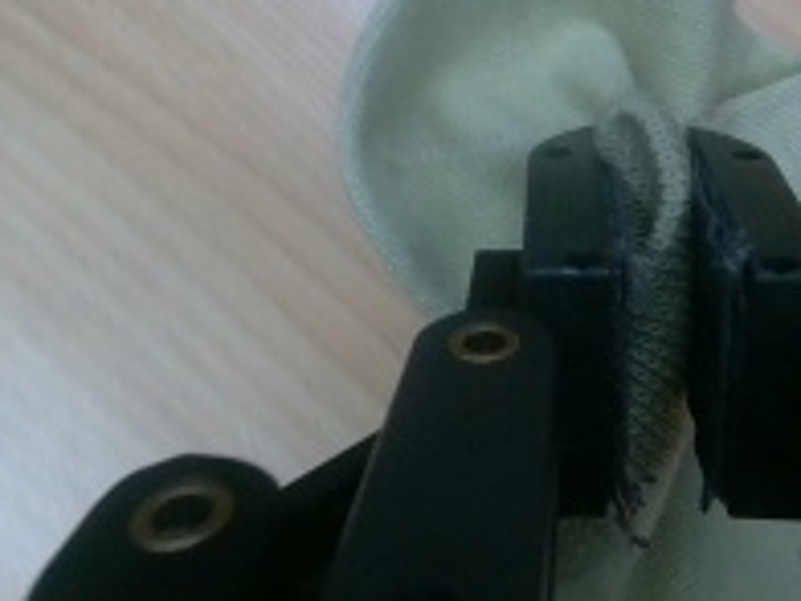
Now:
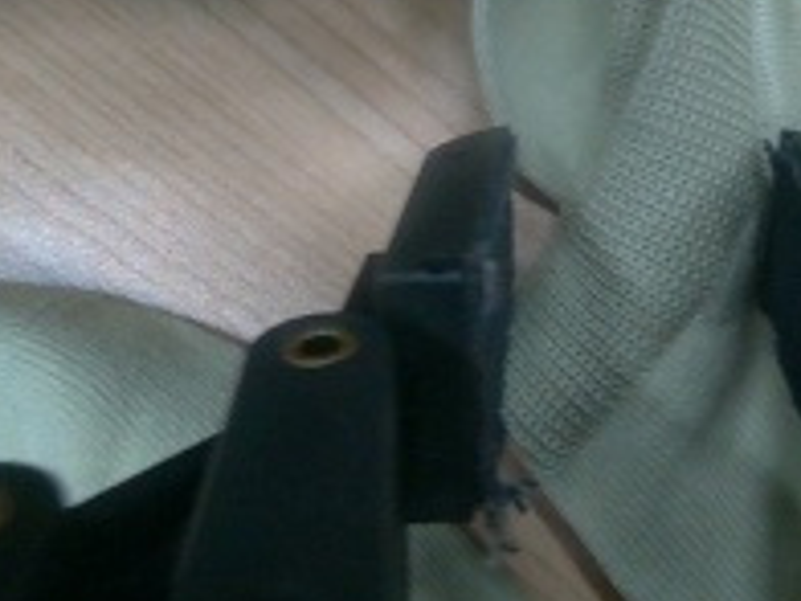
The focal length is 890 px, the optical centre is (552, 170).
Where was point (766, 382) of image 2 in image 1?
out of view
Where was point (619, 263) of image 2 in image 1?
out of view
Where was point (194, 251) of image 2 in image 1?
out of view
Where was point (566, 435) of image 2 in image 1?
out of view
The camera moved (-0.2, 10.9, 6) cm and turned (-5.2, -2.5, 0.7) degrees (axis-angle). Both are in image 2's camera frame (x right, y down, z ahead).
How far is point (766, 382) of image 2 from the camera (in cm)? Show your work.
In image 1: out of view, so can't triangulate
Depth by eye: about 9.4 cm
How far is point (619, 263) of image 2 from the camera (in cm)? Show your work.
In image 1: out of view, so can't triangulate
Depth by eye: about 9.1 cm
